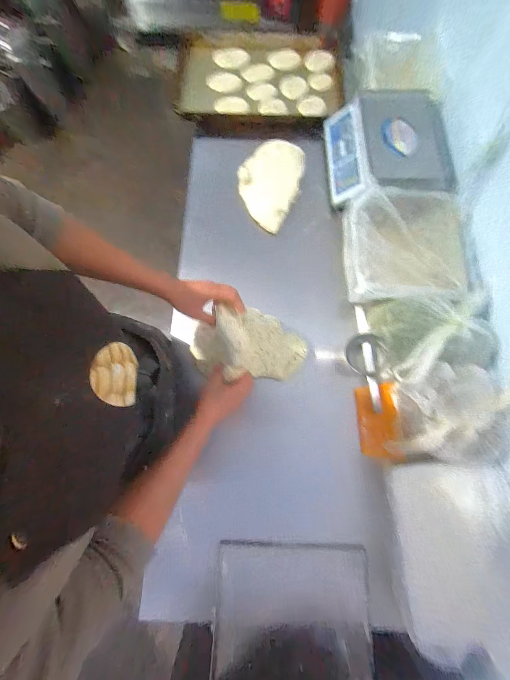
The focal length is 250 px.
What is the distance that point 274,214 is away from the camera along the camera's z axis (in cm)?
80.4

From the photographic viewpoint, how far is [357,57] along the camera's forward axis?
0.906 meters

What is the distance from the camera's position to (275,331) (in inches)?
27.37

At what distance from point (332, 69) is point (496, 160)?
71.3 cm

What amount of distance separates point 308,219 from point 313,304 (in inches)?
11.13

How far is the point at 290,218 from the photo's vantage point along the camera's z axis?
845mm

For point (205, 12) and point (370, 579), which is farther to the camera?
point (205, 12)

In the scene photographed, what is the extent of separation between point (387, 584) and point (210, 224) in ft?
3.672

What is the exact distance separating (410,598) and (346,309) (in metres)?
0.731

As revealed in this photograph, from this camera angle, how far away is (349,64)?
3.054 feet

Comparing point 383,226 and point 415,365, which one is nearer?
point 415,365

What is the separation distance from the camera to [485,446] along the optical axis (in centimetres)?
55.6

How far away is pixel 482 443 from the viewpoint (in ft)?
1.831

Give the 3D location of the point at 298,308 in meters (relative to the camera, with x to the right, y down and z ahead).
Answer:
(0.150, -0.109, 0.866)

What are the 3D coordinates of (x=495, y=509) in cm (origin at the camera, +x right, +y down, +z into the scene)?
(52.7, 37.0, 55.4)

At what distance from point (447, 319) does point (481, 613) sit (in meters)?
0.619

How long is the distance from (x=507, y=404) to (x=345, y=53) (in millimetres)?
1274

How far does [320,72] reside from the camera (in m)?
0.965

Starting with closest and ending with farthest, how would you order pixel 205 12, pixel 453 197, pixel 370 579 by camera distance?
1. pixel 370 579
2. pixel 453 197
3. pixel 205 12

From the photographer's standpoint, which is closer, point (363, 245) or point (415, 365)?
point (415, 365)

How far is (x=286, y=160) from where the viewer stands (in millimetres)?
830

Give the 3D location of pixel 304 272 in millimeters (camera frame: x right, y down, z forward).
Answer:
(170, -230, 859)

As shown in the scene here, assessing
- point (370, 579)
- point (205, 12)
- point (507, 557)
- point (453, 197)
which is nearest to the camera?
point (507, 557)
